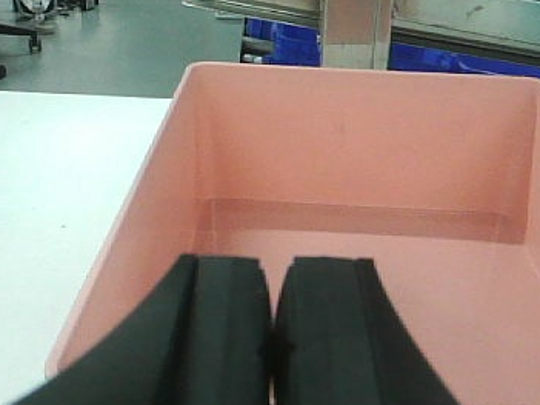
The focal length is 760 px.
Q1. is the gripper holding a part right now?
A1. No, there's nothing between the fingers.

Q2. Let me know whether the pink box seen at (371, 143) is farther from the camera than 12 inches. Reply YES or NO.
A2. YES.

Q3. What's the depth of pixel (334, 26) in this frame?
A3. Approximately 25.2 inches.

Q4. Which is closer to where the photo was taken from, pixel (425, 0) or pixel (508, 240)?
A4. Pixel (508, 240).

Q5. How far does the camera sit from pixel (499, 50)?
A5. Approximately 30.1 inches.

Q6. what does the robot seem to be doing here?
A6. Hovering at an empty bin

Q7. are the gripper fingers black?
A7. Yes, both look black.

